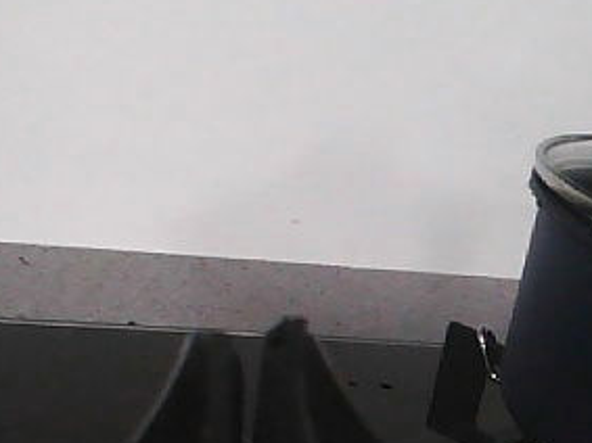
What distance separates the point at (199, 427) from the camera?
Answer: around 0.091 m
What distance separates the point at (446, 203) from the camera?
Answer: around 0.620 m
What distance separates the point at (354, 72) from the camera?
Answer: around 0.573 m
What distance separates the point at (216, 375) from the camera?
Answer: around 0.101 m
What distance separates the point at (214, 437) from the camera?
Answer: around 0.089 m
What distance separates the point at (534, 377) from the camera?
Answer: around 0.351 m
